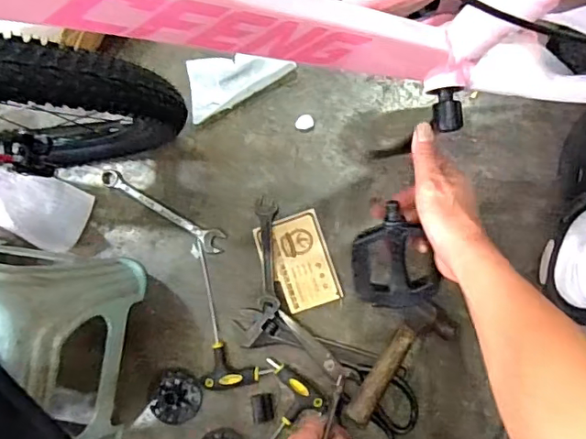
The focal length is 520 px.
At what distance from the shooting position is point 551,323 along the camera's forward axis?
1.100 feet

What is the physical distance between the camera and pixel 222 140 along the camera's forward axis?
769 mm

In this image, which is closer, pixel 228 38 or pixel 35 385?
pixel 228 38

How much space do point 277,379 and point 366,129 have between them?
0.369 metres

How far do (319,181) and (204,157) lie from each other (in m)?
0.175

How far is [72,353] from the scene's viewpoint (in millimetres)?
762

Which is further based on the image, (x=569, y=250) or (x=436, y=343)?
(x=436, y=343)

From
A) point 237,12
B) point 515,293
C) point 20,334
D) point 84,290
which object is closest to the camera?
point 237,12

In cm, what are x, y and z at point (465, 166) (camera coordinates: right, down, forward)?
(23.7, -7.3, 70.5)

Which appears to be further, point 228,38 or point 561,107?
point 561,107

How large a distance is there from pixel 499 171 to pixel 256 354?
415mm

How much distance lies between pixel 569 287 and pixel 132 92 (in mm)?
535

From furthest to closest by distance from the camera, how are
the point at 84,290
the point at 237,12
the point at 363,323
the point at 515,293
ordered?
the point at 363,323
the point at 84,290
the point at 515,293
the point at 237,12

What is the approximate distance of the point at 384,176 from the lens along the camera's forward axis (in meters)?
0.724

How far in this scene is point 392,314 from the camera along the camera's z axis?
27.65 inches

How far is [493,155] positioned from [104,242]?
574 millimetres

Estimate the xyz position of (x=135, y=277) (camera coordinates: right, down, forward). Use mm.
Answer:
(-225, 82, 759)

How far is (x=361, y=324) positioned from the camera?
71.1 centimetres

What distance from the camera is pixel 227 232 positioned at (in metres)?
0.756

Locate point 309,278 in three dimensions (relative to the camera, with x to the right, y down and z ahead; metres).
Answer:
(0.023, 0.080, 0.724)

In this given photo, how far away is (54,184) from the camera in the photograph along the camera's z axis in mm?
814

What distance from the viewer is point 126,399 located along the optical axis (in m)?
0.769

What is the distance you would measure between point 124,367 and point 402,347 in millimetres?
399
